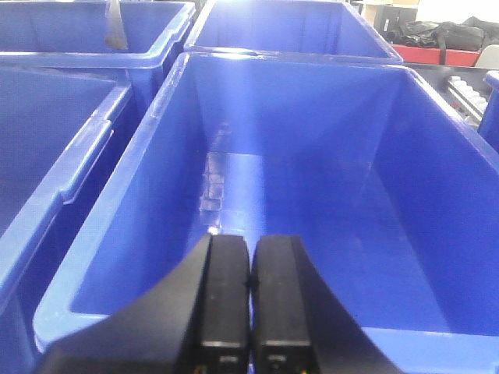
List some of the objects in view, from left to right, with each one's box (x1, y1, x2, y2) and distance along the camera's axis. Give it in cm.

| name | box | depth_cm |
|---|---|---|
| blue plastic bin | [0, 67, 139, 374] | 51.2 |
| blue plastic bin | [0, 1, 195, 115] | 75.8 |
| blue plastic bin | [34, 53, 499, 373] | 54.3 |
| blue plastic bin | [184, 0, 402, 64] | 90.2 |
| black bag | [385, 21, 439, 48] | 176.7 |
| red box | [393, 44, 480, 67] | 173.2 |
| black bag | [433, 22, 485, 65] | 172.7 |

